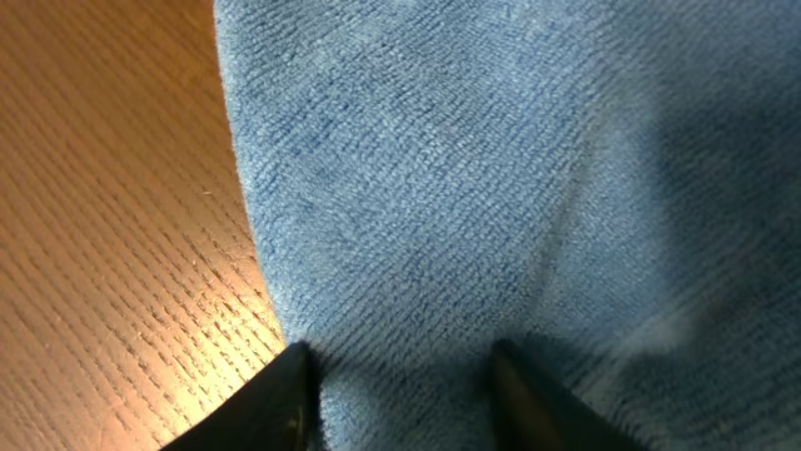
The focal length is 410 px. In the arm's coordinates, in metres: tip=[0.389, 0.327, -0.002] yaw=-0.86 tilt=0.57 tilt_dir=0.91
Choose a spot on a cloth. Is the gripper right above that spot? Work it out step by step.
Cloth: at (518, 158)
Where the gripper would land: (395, 373)
Error right in the image ≈ 0.028 m
Error up in the image ≈ 0.050 m
Image right, in the arm's axes = (cos(yaw), sin(yaw)) = (cos(-0.86), sin(-0.86)) = (0.652, -0.758)
Image up, in the arm's axes = (-sin(yaw), cos(yaw)) = (0.758, 0.652)
Move = error right · image right + error up · image up = 0.028 · (0.652, -0.758) + 0.050 · (0.758, 0.652) = (0.056, 0.011) m
Target = tip + move = (0.389, 0.327) + (0.056, 0.011) = (0.445, 0.338) m
Length of the move = √(0.056² + 0.011²) = 0.057 m
Lined up (within 0.02 m)? 0.057 ≥ 0.02, so no
